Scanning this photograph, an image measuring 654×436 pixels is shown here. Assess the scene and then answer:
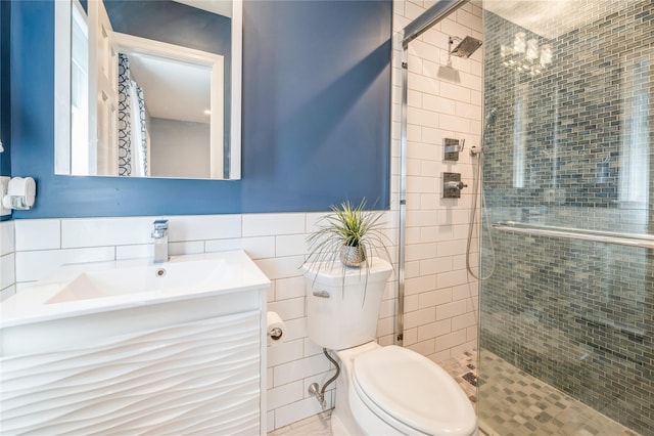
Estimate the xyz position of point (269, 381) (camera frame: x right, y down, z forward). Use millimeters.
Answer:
(-273, 770, 1307)

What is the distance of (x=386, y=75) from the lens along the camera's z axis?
1.54 metres

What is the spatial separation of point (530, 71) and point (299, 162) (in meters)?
1.30

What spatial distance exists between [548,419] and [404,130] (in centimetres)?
156

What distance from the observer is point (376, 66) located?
151cm

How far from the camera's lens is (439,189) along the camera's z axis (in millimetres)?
1805

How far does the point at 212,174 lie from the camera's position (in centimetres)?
114

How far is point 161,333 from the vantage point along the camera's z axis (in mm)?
719

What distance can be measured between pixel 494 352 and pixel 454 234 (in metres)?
0.73

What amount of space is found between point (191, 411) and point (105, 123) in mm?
993

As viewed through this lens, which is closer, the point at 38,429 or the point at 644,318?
the point at 38,429

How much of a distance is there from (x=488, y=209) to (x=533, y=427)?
106 cm

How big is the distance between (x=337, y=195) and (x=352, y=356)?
2.45 feet

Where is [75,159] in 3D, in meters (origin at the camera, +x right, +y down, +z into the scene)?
(-0.87, -0.20, 0.95)

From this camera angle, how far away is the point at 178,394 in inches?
29.6

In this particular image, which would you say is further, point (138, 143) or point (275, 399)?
point (275, 399)

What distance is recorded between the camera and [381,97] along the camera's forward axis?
60.1 inches

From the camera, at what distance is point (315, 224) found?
53.9 inches

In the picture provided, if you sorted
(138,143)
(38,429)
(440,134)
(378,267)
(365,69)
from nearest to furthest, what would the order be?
(38,429)
(138,143)
(378,267)
(365,69)
(440,134)

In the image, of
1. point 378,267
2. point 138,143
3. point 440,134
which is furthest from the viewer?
point 440,134

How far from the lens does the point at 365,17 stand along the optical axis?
1.47 metres

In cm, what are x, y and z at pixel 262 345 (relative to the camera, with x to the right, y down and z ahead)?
(-20, 39, 84)

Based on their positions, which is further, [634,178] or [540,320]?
[540,320]
